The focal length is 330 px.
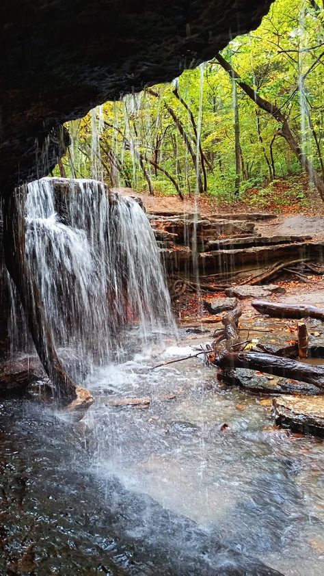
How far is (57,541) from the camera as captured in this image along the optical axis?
7.32 feet

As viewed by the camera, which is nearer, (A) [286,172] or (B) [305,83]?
(B) [305,83]

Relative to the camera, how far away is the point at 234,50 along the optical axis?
15.4 meters

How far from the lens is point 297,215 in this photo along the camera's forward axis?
1719 centimetres

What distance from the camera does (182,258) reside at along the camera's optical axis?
1159 centimetres

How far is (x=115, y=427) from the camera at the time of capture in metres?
4.23

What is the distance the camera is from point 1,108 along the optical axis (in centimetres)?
247

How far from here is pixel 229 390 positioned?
5121 mm

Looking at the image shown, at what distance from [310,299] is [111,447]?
8.28m

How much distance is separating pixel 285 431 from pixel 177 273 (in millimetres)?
8137

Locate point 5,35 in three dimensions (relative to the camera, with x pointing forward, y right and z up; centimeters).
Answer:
(187, -87, 141)

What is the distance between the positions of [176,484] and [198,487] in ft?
0.70

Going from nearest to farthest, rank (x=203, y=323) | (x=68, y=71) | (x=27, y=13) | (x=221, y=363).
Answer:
(x=27, y=13) → (x=68, y=71) → (x=221, y=363) → (x=203, y=323)

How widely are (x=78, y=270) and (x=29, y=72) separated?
241 inches

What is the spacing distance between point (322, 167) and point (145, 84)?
16719 millimetres

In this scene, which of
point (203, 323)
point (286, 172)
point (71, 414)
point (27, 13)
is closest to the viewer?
point (27, 13)

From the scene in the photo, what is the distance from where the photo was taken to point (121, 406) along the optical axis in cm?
486

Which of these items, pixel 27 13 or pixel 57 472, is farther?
pixel 57 472

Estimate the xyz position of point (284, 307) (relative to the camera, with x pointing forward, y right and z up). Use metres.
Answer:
(7.46, 2.73, -0.44)

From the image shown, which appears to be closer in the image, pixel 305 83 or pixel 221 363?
pixel 221 363

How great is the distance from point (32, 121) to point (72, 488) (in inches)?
124

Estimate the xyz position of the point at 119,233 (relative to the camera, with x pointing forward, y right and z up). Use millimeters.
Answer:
(9781, -1231, 1591)

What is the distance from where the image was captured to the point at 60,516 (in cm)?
250
